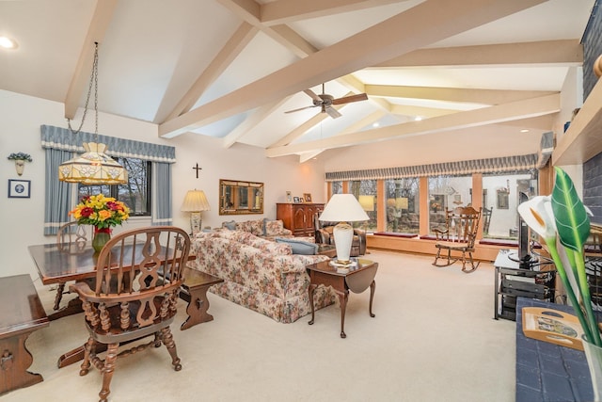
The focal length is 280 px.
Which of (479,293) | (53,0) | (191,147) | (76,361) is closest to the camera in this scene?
(76,361)

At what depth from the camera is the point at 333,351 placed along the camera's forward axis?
2291 mm

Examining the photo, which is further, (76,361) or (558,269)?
(76,361)

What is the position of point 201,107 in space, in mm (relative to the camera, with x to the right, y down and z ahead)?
(-1488, -1396, 4141)

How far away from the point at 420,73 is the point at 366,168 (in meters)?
4.22

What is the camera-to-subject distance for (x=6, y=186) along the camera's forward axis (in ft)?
12.3

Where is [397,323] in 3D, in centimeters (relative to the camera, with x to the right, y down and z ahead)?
(99, 126, 284)

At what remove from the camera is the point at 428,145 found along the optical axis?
6828 mm

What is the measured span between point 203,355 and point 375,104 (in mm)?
5192

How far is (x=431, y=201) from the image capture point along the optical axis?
6977 mm

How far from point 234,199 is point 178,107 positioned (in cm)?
243

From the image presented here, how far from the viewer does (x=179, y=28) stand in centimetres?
330

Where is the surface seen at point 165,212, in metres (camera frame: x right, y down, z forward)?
(-2.56, 0.21, 5.19)

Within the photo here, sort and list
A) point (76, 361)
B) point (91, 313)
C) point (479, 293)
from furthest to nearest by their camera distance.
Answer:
point (479, 293) → point (76, 361) → point (91, 313)

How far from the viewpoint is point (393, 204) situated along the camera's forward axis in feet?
25.1

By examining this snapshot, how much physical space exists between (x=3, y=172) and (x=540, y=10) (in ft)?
20.3

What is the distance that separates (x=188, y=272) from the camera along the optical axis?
10.5 feet

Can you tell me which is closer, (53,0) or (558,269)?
(558,269)

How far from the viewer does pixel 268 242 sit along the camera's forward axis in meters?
3.17

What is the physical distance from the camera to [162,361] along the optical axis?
2160 millimetres

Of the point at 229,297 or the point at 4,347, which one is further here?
the point at 229,297

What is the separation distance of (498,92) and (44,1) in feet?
17.9

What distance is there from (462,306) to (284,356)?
7.70ft
